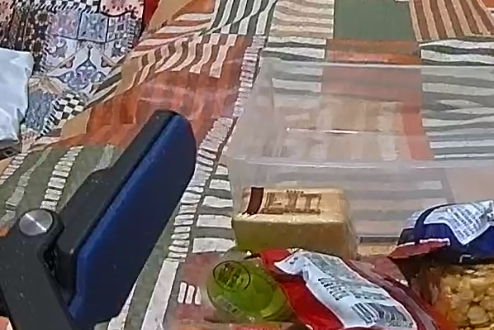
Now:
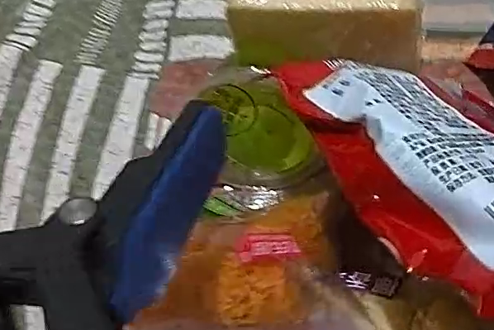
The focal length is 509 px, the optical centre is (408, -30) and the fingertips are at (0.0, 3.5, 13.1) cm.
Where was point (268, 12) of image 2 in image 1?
[255, 223]
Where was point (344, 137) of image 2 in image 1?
[291, 283]
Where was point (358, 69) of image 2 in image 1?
[304, 252]
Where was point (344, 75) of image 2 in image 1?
[296, 255]
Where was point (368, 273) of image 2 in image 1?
out of view
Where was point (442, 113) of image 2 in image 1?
[346, 272]
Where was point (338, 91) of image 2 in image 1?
[292, 262]
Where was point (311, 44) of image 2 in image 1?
[281, 241]
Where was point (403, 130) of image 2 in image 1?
[319, 276]
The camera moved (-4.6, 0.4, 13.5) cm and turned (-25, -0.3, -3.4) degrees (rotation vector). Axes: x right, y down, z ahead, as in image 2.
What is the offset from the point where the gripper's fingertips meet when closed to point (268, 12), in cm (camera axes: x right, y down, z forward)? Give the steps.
Match in image 1: (255, 223)
Lens distortion: too large to triangulate
Estimated depth ≈ 18.4 cm
Right of the camera ≈ -5.2 cm
Down from the camera ≈ 1.6 cm
Offset = (right, down, depth) - fingertips = (-5.2, 1.6, 18.4) - (0.0, 3.5, 13.1) = (-5.2, -1.9, 5.3) cm
Would the fingertips close on that exact spot? no
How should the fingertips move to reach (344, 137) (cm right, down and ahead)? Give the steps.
Match in image 1: (291, 283)
Lens distortion: too large to triangulate
Estimated depth ≈ 12.9 cm
Right of the camera ≈ -1.7 cm
Down from the camera ≈ 4.4 cm
Offset = (right, down, depth) - fingertips = (-1.7, 4.4, 12.9) - (0.0, 3.5, 13.1) = (-1.7, 0.9, -0.2) cm
Would the fingertips close on that exact spot? yes
